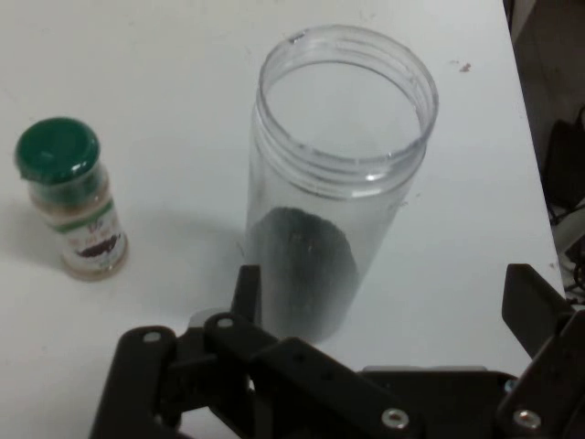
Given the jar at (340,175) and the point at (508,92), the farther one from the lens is the point at (508,92).
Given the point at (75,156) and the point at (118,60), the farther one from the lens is the point at (118,60).
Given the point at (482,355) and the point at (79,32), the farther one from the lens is the point at (79,32).
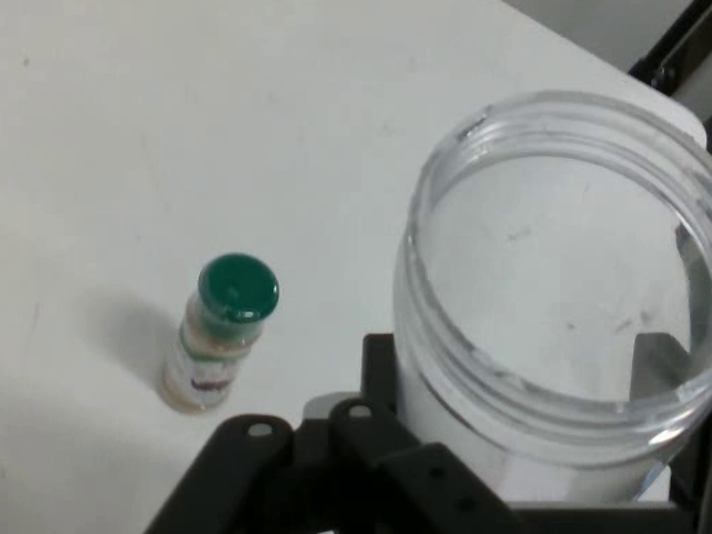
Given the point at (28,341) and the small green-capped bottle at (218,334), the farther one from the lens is the point at (28,341).
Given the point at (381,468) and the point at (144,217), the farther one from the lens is the point at (144,217).
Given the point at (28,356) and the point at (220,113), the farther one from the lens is the point at (220,113).
